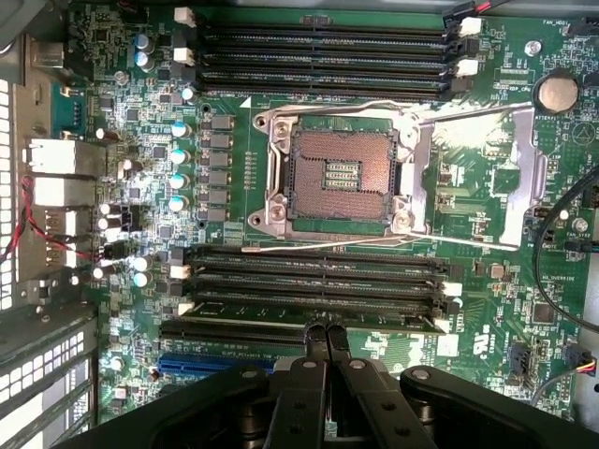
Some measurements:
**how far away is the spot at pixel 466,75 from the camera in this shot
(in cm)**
18.7

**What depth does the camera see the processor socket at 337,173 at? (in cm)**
20.7

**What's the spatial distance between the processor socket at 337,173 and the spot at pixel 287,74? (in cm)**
6.1

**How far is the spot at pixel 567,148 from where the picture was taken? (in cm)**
20.1

